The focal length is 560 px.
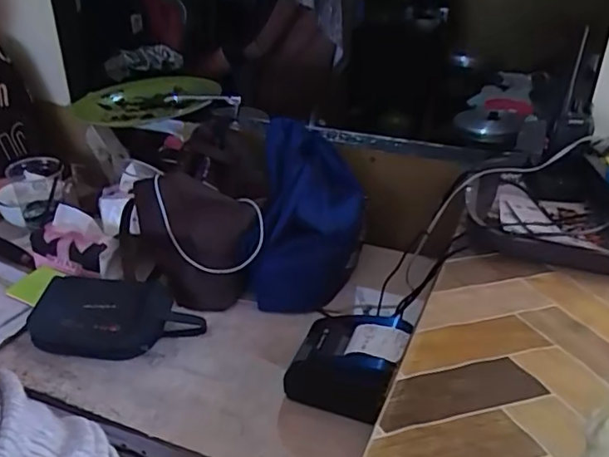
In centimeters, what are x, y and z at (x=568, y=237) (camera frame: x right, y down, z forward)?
(31.1, 1.0, 65.7)

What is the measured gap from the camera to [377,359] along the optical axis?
2.135 ft

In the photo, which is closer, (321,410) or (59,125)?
(321,410)

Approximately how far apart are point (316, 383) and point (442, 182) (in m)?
0.432

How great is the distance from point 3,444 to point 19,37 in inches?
39.74

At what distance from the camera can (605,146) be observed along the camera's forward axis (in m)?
0.832

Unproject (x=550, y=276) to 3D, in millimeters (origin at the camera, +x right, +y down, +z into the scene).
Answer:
(285, 55, 648)

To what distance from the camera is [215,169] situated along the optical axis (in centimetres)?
92.7

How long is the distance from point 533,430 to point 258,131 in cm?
70.9

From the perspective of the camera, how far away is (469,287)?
619 mm

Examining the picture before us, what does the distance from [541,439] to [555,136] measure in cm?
42.9

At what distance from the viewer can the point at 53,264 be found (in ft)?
2.918

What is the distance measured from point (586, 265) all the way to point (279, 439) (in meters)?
0.417

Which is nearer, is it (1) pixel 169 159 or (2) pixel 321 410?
(2) pixel 321 410

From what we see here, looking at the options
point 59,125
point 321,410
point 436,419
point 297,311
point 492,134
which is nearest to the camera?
point 436,419

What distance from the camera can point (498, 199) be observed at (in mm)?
771

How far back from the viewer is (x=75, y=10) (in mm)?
1111

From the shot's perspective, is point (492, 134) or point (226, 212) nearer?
point (226, 212)

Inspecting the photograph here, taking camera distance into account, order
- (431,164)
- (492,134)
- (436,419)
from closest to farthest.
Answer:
(436,419) → (431,164) → (492,134)

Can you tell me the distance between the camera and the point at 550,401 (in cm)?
49.2

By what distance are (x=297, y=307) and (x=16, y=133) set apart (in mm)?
635

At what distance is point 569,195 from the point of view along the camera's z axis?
0.756 meters

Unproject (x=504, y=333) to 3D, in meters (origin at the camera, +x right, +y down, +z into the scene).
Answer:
(0.201, 0.106, 0.562)
